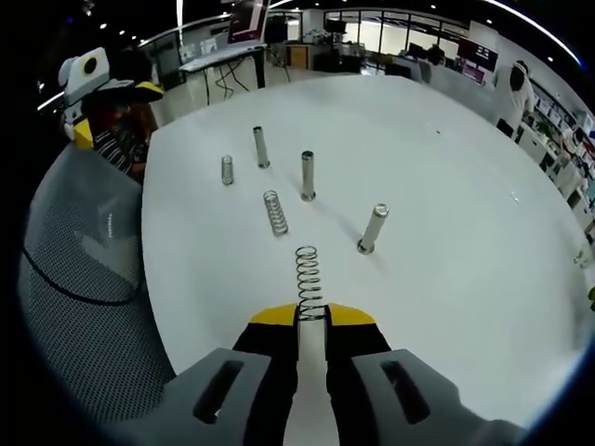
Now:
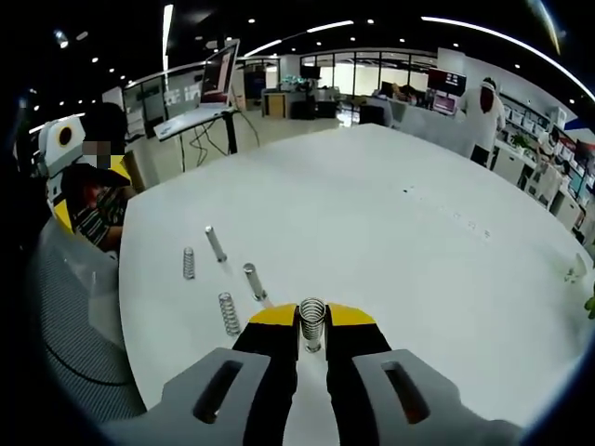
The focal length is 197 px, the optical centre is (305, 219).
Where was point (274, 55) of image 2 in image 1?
[296, 9]
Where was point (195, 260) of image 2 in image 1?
[234, 169]
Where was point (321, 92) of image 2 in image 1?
[345, 47]
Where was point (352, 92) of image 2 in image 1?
[378, 50]
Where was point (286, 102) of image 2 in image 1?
[309, 54]
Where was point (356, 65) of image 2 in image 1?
[383, 24]
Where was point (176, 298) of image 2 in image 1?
[210, 205]
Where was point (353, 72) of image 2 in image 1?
[380, 31]
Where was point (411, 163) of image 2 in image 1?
[441, 114]
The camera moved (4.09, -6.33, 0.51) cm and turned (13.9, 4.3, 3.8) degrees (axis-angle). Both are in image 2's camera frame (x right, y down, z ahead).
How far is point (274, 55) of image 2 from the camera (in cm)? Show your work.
Same point in image 1: (296, 9)
Lens distortion: too large to triangulate
Depth ≈ 462.0 cm
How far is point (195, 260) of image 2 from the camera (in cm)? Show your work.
Same point in image 1: (234, 169)
Lens distortion: too large to triangulate
Depth ≈ 26.3 cm
